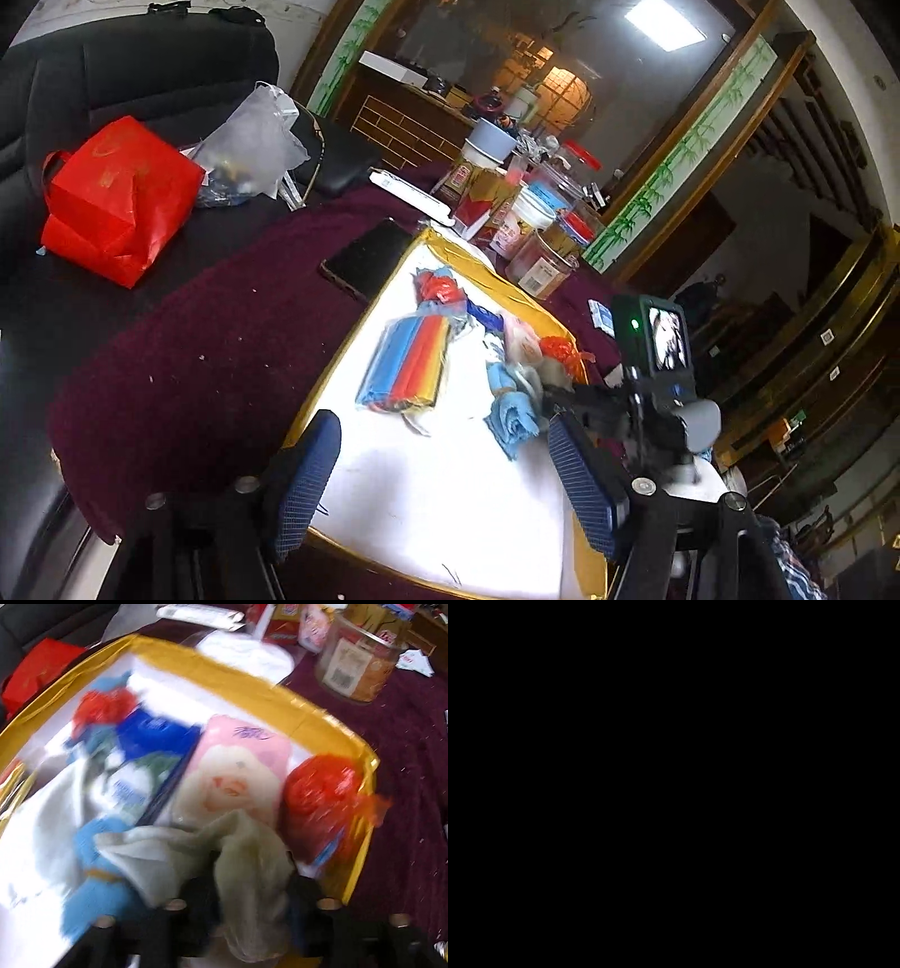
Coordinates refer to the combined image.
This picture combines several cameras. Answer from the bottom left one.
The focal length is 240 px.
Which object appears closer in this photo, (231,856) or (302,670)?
(231,856)

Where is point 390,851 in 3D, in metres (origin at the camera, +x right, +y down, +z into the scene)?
(0.119, 0.047, 0.138)

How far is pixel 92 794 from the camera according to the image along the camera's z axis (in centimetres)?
11.3

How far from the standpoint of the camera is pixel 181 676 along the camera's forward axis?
0.544 feet

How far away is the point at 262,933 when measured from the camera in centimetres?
8.4

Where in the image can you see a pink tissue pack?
[237,771]

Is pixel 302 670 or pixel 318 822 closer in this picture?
pixel 318 822

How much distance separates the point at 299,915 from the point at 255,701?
0.13 meters

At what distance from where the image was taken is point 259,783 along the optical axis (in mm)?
128

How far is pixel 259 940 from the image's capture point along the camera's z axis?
8.3 cm

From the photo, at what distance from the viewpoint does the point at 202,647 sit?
0.24 metres

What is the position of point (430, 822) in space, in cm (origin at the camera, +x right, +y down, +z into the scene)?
(18.0, 3.0, 15.0)

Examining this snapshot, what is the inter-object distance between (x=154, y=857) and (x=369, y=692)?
244 mm

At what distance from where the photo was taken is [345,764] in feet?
0.40

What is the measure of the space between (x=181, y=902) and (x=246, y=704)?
0.13m

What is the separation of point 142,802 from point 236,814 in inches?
1.86

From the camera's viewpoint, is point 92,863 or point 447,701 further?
point 447,701

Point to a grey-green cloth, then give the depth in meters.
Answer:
[249,873], 0.091 meters

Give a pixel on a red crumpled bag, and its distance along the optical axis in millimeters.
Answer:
(321,798), 115 millimeters

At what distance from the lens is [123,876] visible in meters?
0.09
